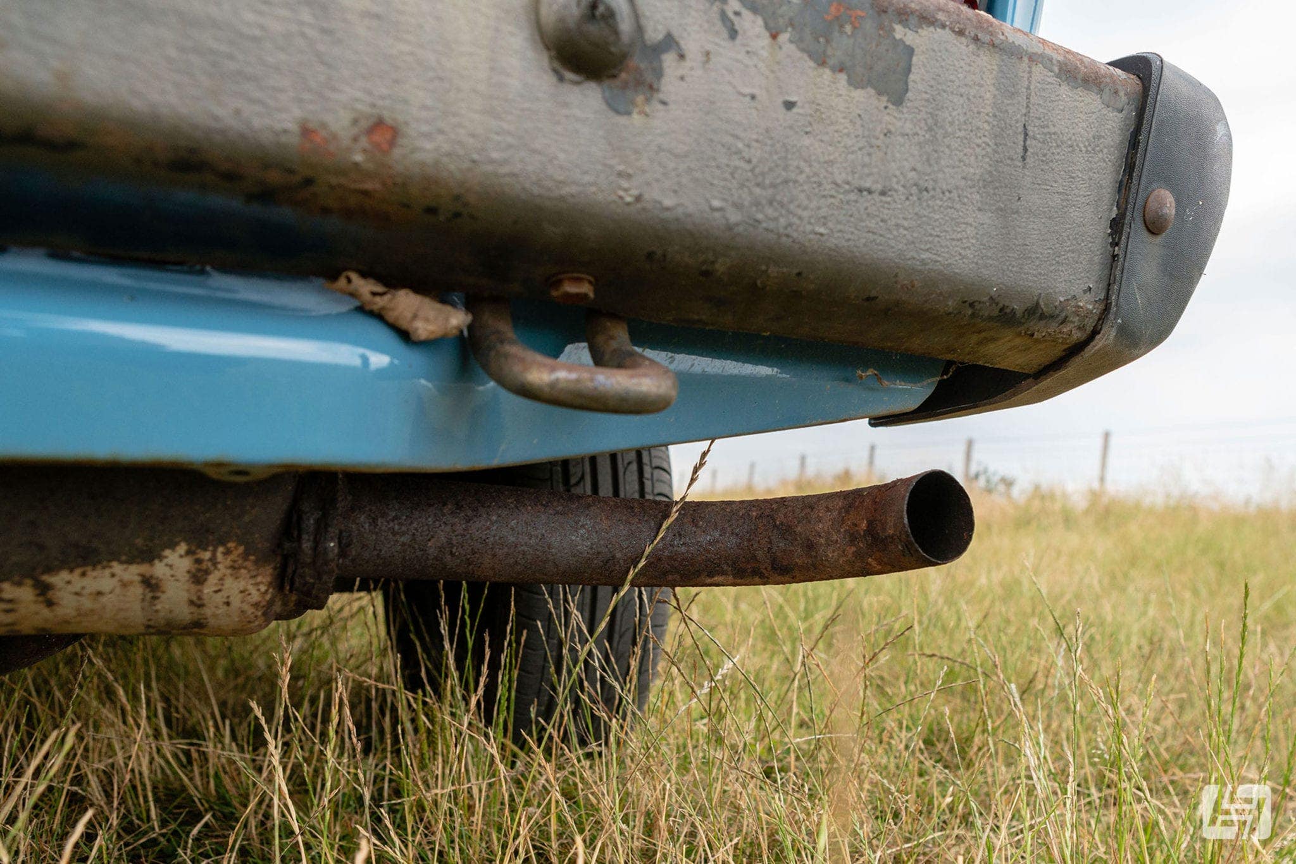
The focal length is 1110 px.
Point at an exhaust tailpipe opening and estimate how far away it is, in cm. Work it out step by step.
Pixel: (940, 516)
Edge pixels: (931, 472), (948, 562)
Size in the image = √((948 − 931)² + (562 − 472)²) = 92 px
Physical size ≈ 4.3 cm
Distance = focal length × physical size ÷ size in the image = 1110 × 4.3 ÷ 92 = 51.9 cm
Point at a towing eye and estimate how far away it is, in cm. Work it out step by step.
Pixel: (572, 379)
Edge pixels: (468, 337), (678, 391)
Size in the image = √((678 − 468)² + (391 − 337)²) = 217 px
Physical size ≈ 7.8 cm
Distance = focal length × physical size ÷ size in the image = 1110 × 7.8 ÷ 217 = 39.9 cm
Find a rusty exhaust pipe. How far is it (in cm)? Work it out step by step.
Pixel: (628, 529)
Edge pixels: (311, 544), (969, 534)
Size in the image = √((969 − 311)² + (544 − 534)²) = 658 px
Physical size ≈ 30.5 cm
Distance = focal length × physical size ÷ size in the image = 1110 × 30.5 ÷ 658 = 51.5 cm
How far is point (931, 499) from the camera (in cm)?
52.3
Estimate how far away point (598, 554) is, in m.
0.518
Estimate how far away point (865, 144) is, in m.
0.433
